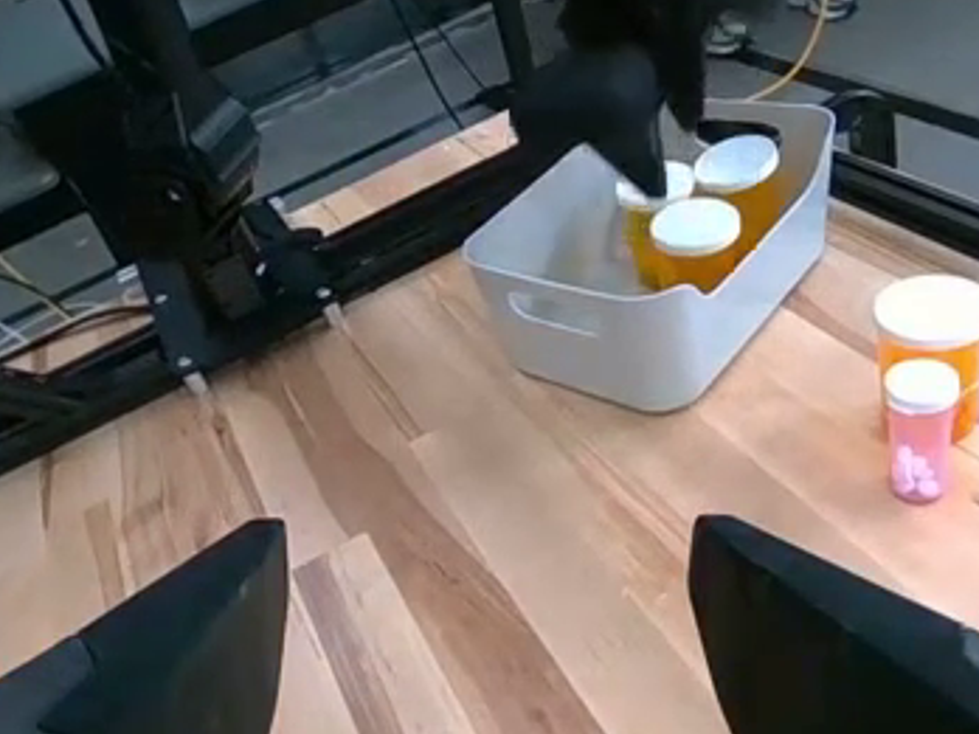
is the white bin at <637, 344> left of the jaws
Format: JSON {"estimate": false}
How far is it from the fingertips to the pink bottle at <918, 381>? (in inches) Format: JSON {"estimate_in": 12.6}
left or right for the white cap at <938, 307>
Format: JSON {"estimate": "right"}
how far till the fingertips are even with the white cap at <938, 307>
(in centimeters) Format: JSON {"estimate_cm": 28.0}
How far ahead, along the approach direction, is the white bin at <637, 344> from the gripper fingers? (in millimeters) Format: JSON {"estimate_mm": 335}
